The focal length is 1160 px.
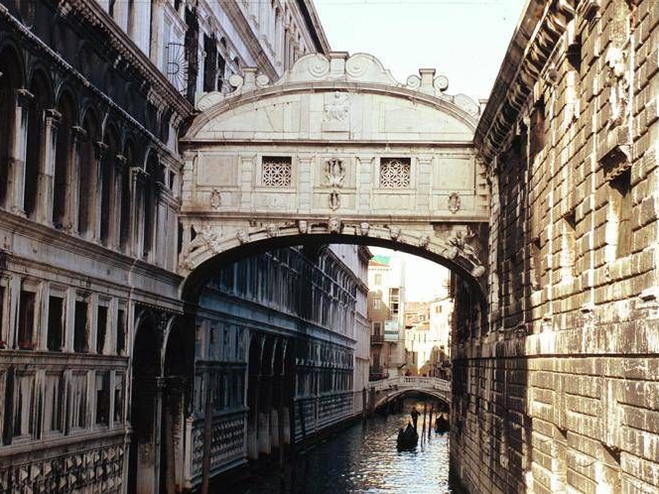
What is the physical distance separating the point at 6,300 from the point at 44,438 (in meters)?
2.33

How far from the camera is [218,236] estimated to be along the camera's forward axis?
879 inches

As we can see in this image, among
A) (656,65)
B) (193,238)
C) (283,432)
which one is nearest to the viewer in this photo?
(656,65)

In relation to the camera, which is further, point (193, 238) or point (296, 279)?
point (296, 279)

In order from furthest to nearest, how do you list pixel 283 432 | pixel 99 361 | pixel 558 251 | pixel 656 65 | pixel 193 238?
1. pixel 283 432
2. pixel 193 238
3. pixel 99 361
4. pixel 558 251
5. pixel 656 65

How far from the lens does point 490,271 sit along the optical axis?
70.8 ft

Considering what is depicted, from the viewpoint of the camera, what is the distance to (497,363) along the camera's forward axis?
19.9 metres

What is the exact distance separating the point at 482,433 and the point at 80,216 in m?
9.14

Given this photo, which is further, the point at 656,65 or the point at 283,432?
the point at 283,432

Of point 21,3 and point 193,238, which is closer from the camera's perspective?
point 21,3

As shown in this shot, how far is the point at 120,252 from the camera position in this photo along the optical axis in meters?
19.3

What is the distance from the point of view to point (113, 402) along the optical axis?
1878cm

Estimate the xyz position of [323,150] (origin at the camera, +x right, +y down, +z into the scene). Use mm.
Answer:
(-123, -1849, 22251)

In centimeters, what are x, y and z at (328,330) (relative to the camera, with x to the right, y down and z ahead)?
(-6, 348, 4832)

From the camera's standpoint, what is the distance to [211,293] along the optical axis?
1014 inches

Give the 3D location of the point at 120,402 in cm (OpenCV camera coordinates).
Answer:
(-345, 257, 1919)

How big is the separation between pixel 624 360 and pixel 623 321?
343 mm

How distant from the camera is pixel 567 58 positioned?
13941mm

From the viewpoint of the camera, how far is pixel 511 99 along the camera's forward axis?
1787 centimetres

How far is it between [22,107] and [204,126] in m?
7.94

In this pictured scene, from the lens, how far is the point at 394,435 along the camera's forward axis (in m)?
55.8

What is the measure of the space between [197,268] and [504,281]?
614cm

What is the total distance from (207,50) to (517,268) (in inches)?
410
